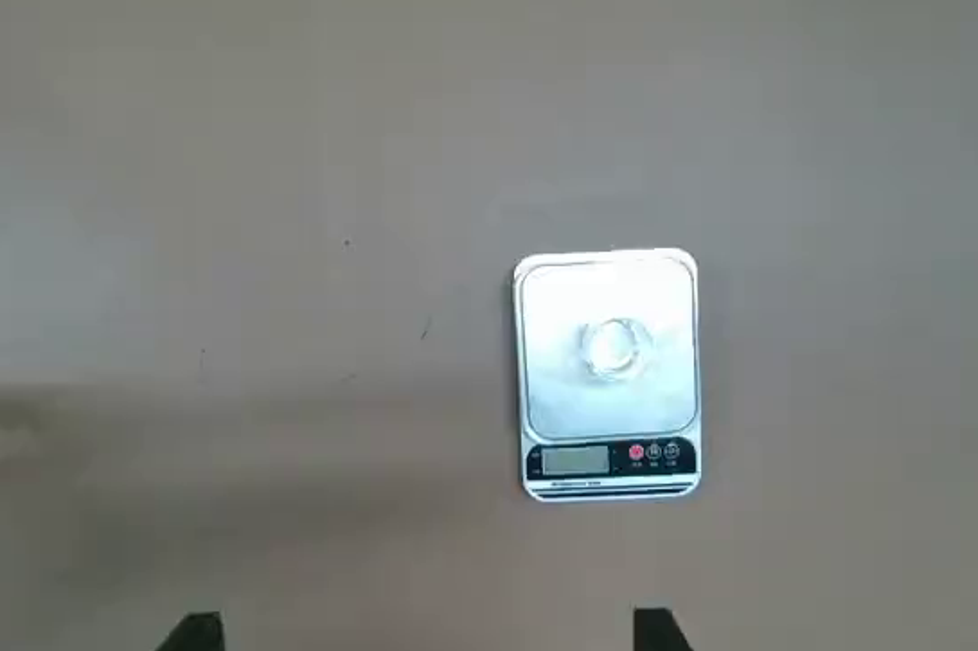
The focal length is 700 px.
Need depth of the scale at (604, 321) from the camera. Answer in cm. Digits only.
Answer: 54.9
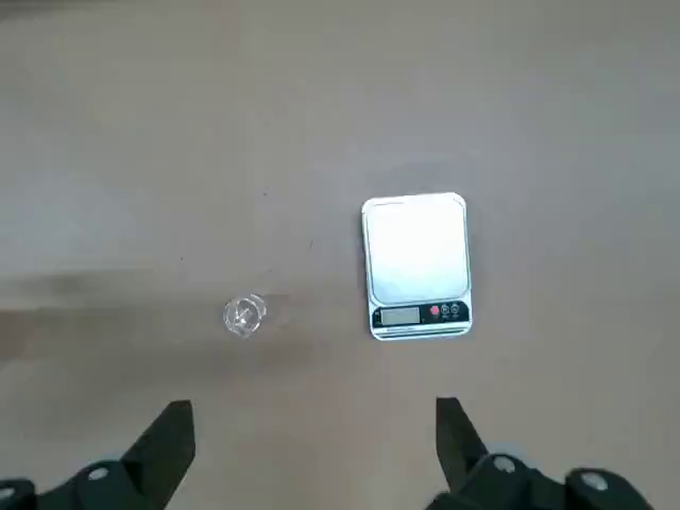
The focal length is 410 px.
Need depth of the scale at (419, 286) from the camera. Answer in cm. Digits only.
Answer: 57.5
